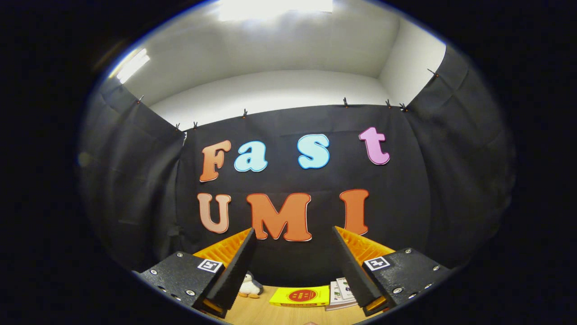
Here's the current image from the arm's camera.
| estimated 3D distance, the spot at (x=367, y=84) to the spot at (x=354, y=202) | 2.486 meters |
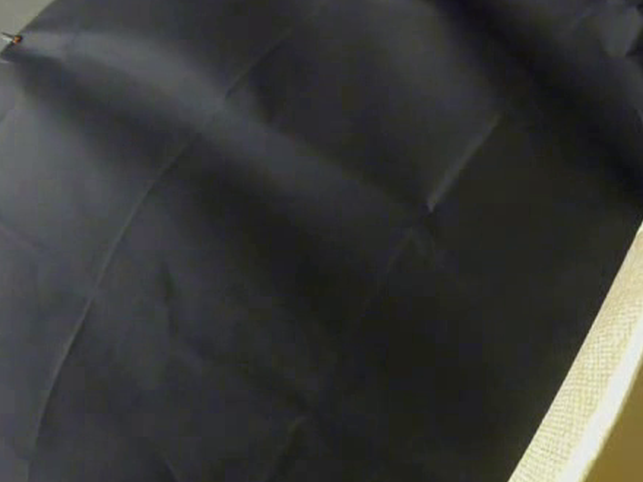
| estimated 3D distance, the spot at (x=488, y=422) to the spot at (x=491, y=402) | 0.037 meters |
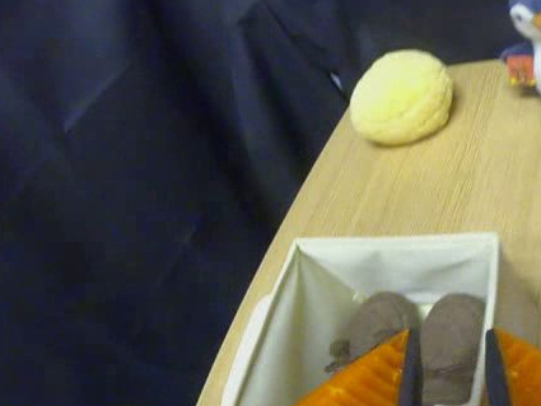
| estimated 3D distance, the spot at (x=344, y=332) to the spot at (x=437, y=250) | 0.164 meters |
